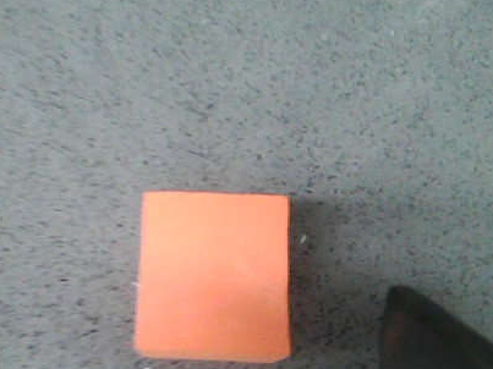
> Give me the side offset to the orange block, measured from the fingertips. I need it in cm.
0.8cm to the right.
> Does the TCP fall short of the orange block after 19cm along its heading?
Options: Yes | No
No
